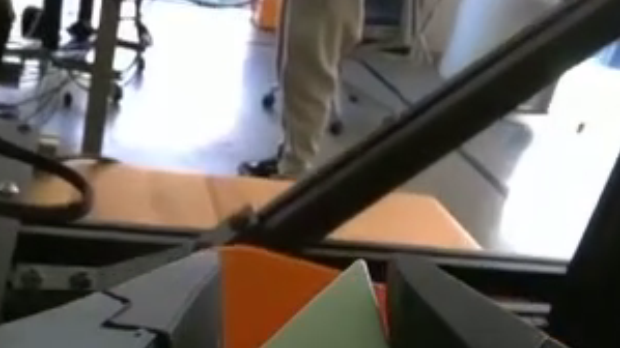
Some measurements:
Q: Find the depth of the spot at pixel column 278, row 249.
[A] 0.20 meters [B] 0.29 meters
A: B
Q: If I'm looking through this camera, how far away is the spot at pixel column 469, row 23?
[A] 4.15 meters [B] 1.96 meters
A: A
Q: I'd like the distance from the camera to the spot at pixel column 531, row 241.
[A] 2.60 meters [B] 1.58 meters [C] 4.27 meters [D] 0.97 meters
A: A
